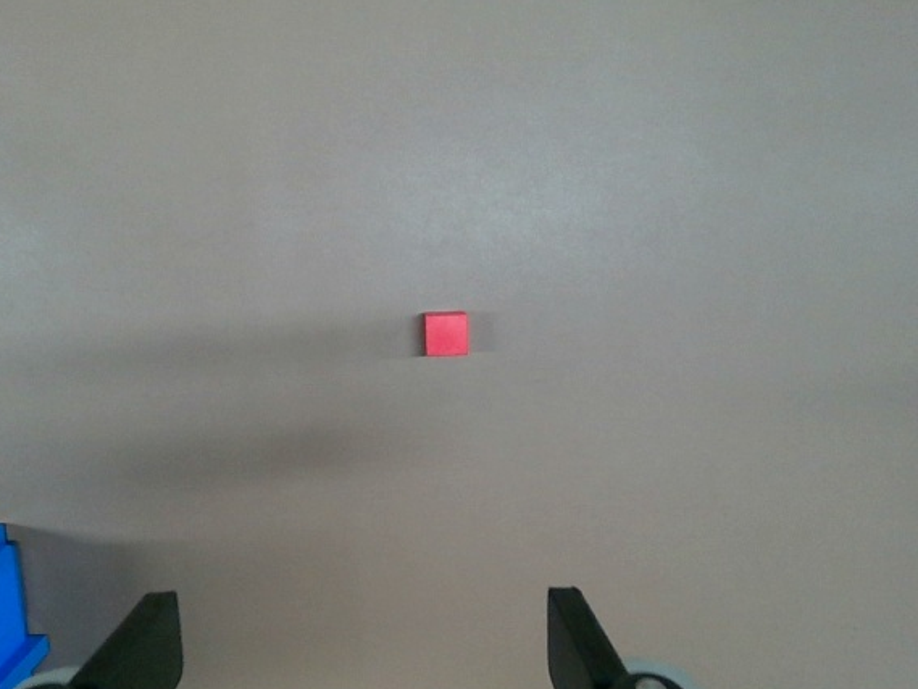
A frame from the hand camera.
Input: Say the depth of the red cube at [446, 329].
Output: 52.4 centimetres
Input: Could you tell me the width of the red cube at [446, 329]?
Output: 3.6 centimetres
